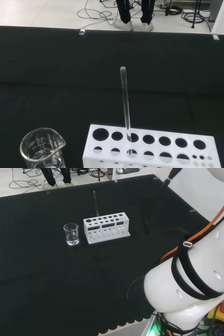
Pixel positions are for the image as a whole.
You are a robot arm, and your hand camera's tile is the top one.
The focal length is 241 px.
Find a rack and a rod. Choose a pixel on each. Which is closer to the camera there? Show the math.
Rack: pixel (153, 148), depth ≈ 42.0 cm
Rod: pixel (125, 100), depth ≈ 37.4 cm
Comparison: 37.4 < 42.0
Answer: rod
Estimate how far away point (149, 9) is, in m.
2.19
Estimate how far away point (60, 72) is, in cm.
73.0
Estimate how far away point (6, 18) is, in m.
2.59
